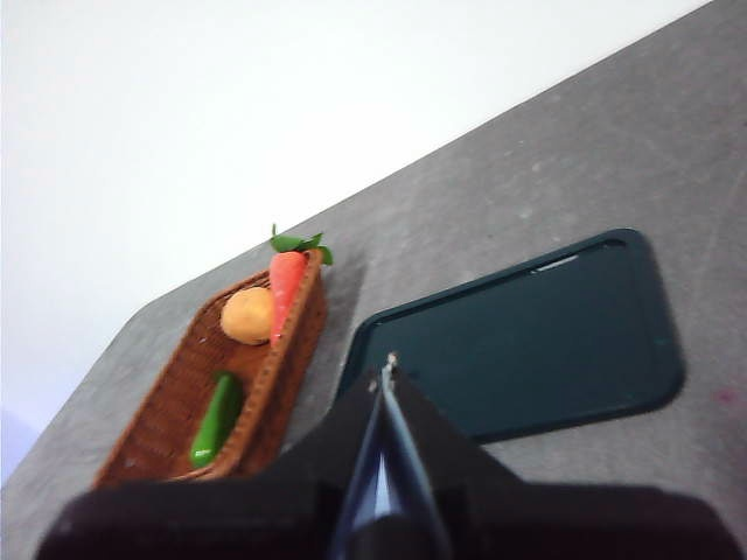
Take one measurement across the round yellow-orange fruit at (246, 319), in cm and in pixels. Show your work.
Actual span ≈ 5.9 cm
Edges: (246, 289), (246, 343)
Span in pixels = 343 − 289 = 54 px
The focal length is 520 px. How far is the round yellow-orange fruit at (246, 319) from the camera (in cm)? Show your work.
Distance = focal length × actual span / span in pixels = 520 × 5.9 / 54 = 56.8 cm
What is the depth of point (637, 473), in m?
0.271
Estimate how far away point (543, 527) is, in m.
0.053
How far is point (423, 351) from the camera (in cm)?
43.6
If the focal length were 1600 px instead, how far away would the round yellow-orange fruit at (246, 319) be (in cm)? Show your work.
Distance = focal length × actual span / span in pixels = 1600 × 5.9 / 54 = 174.8 cm
